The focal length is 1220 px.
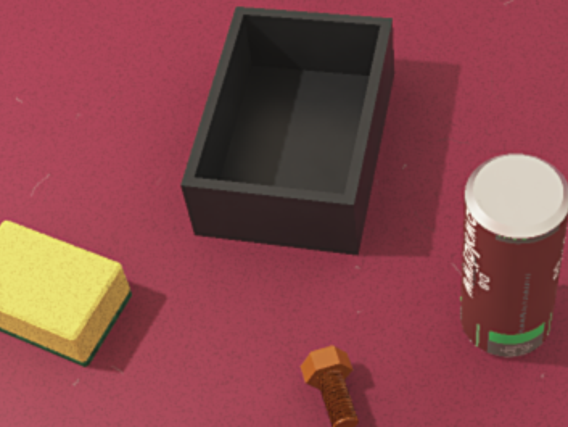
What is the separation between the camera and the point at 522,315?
679 mm

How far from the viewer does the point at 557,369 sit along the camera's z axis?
2.348 ft

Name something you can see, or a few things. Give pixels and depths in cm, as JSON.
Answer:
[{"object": "can", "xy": [512, 252], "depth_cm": 62.7}, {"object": "bin", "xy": [292, 129], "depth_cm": 83.2}]

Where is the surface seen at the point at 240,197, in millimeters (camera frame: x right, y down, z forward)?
(-27, -10, 745)

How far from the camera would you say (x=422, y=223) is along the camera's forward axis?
30.79 inches

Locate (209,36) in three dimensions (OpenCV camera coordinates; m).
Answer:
(-0.055, -0.131, 0.894)

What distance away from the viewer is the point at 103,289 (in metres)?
0.733

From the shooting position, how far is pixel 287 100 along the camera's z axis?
847mm

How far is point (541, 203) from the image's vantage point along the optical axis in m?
0.621

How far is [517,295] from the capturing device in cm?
66.1

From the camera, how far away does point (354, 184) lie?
735mm
